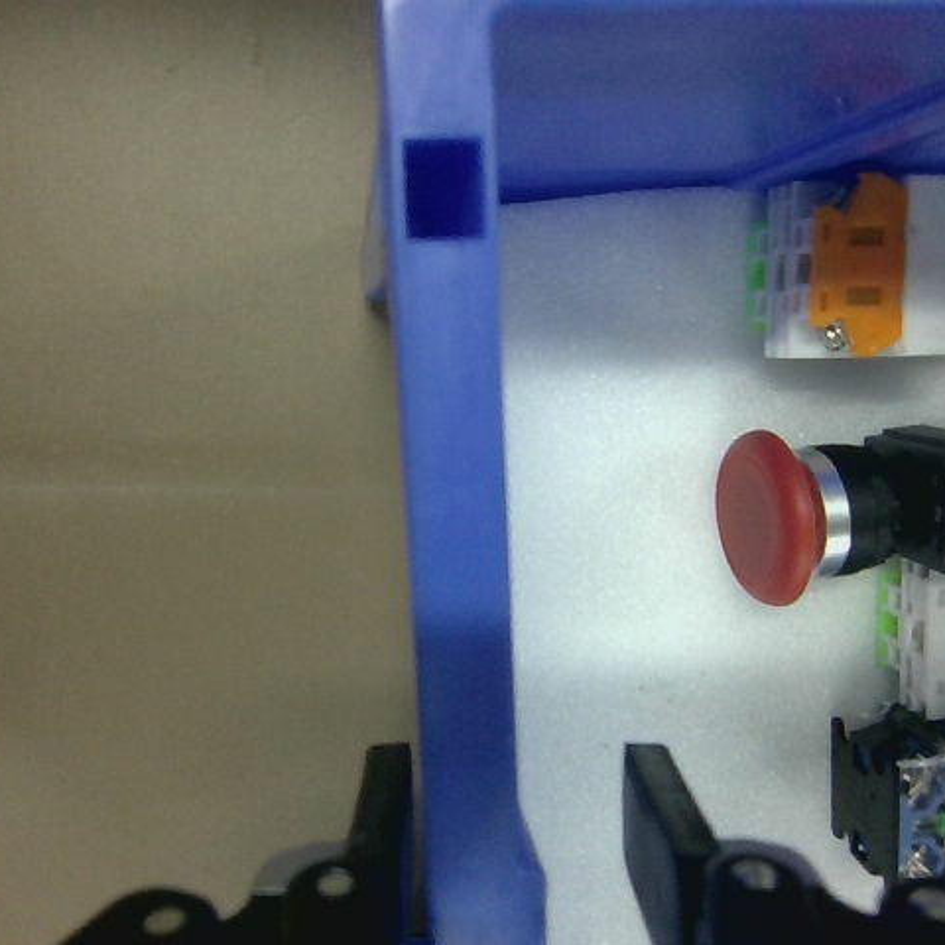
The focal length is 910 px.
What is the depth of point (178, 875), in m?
0.247
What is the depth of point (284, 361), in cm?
23.2
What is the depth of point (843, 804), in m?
0.245
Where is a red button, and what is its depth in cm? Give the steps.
Location: (768, 503)
Opposite edges: (758, 430), (783, 605)
Span in the image = √((783 - 758)² + (605 - 430)²) = 177 px
Actual span ≈ 4.3 cm
Depth = focal length · actual span / span in the image = 910 · 4.3 / 177 = 22.1 cm
